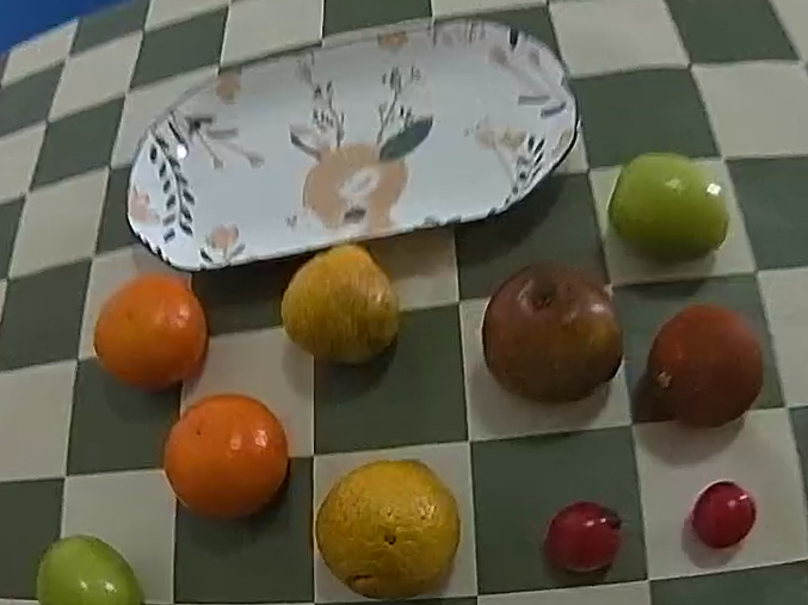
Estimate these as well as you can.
Operator: Am I right that the brownish-red fruit at x=550, y=331 is wider than 3 centimetres? Return a boolean.
Robot: true
Operator: Out of the brownish-red fruit at x=550, y=331 and the patterned white plate, which one is the farther away? Tell me briefly.
Robot: Looks like the patterned white plate.
Operator: Depth estimate for the red apple at x=583, y=536, please. In centimetres, please. Tell me briefly.
Robot: The depth is 30.2 centimetres.
